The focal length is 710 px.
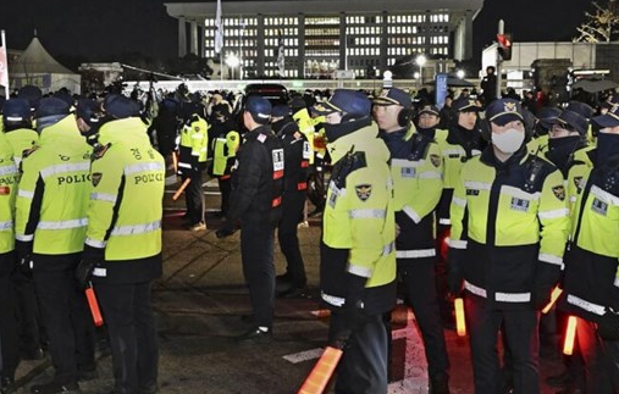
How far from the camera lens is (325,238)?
4.35m

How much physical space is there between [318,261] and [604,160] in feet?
17.8

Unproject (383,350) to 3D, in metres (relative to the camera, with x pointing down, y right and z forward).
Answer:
(0.95, 0.46, 4.42)

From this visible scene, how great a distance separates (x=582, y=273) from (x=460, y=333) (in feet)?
7.18

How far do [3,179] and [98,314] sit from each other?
5.65 feet

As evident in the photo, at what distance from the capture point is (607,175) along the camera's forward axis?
4035mm

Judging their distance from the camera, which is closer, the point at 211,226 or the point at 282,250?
the point at 282,250

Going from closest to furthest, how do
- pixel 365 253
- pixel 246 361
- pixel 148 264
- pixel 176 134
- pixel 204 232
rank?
1. pixel 365 253
2. pixel 148 264
3. pixel 246 361
4. pixel 204 232
5. pixel 176 134

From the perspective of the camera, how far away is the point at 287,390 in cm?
540

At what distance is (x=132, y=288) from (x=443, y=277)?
11.3 ft

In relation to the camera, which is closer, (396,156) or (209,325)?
(396,156)

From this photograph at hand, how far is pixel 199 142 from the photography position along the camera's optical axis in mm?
10868

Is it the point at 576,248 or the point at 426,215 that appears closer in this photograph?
the point at 576,248

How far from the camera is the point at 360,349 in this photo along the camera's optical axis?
14.2ft

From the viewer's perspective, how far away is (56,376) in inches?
211

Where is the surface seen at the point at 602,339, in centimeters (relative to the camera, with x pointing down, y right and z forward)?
(83, 171, 413)

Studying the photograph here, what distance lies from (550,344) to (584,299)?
2277mm

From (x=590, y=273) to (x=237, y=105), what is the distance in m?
14.7

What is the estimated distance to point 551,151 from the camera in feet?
18.8

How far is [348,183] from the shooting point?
13.6 ft

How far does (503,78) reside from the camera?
33947mm

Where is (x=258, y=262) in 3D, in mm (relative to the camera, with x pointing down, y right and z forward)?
(590, -460, 6426)

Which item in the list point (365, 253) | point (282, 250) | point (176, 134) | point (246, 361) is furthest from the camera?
point (176, 134)
